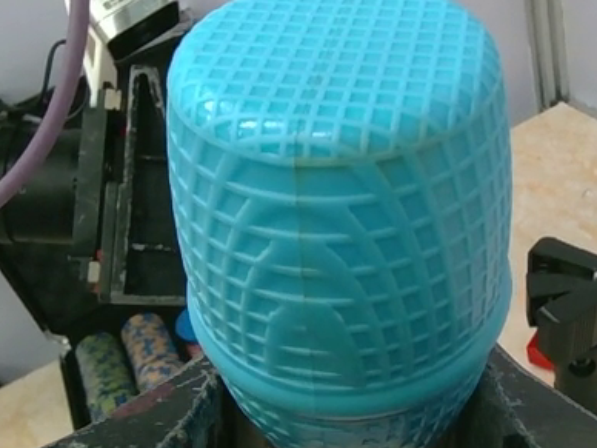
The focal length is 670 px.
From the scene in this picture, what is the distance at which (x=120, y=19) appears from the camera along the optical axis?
0.323 metres

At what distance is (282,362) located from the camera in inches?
3.24

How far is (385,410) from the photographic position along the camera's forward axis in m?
0.085

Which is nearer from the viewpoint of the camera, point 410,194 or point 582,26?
point 410,194

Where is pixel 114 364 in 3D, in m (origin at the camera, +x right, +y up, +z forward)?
(-0.157, -0.122, 0.597)

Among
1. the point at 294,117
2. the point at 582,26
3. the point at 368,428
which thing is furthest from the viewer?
the point at 582,26

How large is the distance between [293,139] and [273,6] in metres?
0.025

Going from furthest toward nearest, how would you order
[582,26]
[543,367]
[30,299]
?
[582,26]
[30,299]
[543,367]

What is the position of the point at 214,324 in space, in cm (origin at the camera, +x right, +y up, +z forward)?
(-1.0, -1.3, 8.6)

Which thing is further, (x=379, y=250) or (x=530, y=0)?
(x=530, y=0)

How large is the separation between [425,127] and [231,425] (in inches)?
2.21

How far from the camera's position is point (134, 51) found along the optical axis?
335mm

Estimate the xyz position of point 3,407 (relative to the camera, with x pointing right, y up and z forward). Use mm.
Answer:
(-277, -174, 663)

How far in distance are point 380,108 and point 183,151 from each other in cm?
2.3

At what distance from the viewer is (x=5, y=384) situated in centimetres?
74.9

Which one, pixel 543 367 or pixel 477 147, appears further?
pixel 543 367

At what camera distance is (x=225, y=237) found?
76mm

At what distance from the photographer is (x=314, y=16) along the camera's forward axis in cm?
8.2

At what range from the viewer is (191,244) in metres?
0.083

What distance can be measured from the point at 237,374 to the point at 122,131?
0.778 ft

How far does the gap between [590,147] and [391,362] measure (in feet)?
2.274

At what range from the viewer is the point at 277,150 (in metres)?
0.067

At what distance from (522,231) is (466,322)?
1.882 ft
